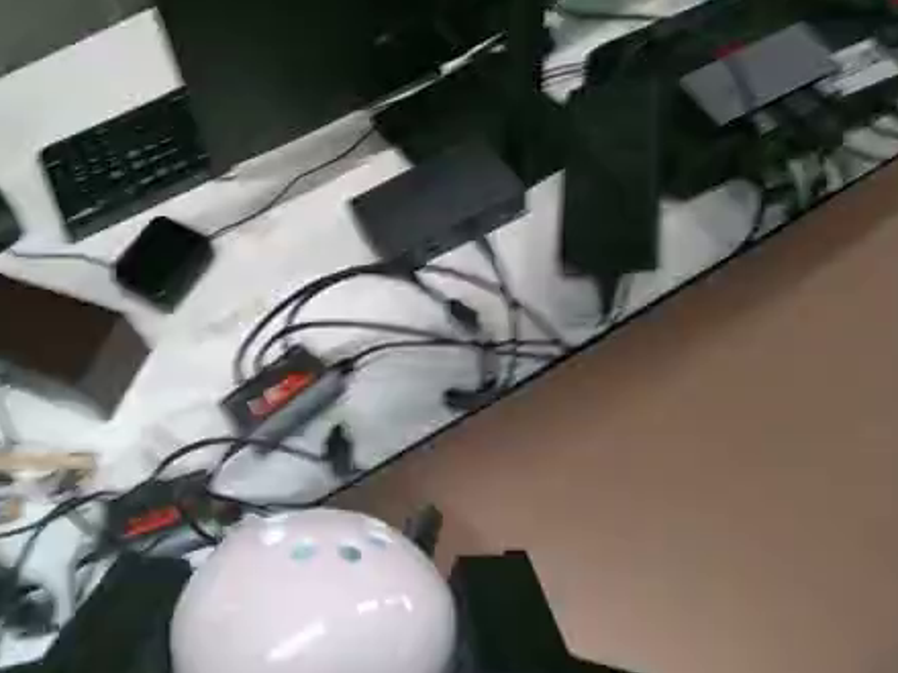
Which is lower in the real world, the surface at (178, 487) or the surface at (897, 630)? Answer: the surface at (897, 630)
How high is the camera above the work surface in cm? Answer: 60.7 cm
